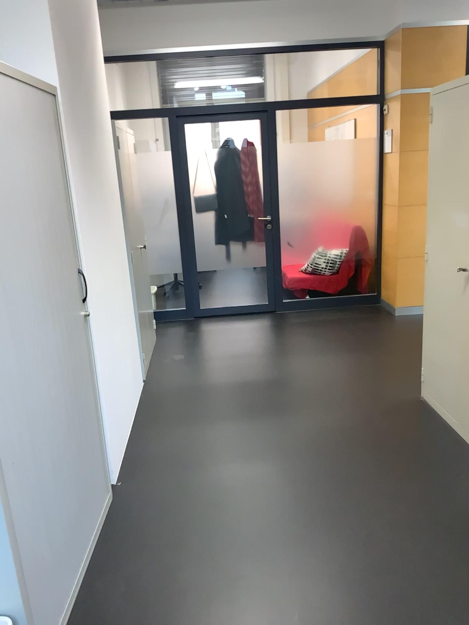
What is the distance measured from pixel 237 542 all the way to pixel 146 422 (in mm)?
1283

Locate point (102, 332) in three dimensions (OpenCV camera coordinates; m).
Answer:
(-0.68, 0.14, 2.69)

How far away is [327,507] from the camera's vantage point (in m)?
2.37

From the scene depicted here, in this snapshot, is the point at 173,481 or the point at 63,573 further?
the point at 173,481

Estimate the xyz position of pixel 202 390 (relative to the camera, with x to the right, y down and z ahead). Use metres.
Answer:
(-0.22, 0.61, 3.74)

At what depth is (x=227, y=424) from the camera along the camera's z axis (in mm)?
3213

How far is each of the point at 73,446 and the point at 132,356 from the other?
1.63 metres

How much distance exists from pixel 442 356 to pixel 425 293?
458 mm

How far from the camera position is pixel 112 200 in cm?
318

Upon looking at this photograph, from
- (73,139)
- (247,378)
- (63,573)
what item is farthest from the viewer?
(247,378)

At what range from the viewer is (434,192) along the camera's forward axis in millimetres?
2975

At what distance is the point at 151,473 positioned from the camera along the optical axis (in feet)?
8.97

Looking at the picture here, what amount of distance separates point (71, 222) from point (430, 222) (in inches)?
80.7

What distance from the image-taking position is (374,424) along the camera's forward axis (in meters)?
3.09

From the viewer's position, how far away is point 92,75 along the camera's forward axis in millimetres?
2941

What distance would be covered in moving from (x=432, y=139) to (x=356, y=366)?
1781 mm

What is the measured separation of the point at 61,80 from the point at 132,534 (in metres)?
2.14

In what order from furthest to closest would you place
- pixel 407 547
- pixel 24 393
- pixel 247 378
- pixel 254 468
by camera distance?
pixel 247 378, pixel 254 468, pixel 407 547, pixel 24 393

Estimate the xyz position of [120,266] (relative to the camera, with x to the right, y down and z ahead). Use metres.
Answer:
(-0.74, -0.26, 3.38)

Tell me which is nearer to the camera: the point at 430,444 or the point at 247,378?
the point at 430,444

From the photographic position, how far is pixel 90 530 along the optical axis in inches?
88.1

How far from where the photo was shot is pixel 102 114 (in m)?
2.98

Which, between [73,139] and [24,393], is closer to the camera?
[24,393]
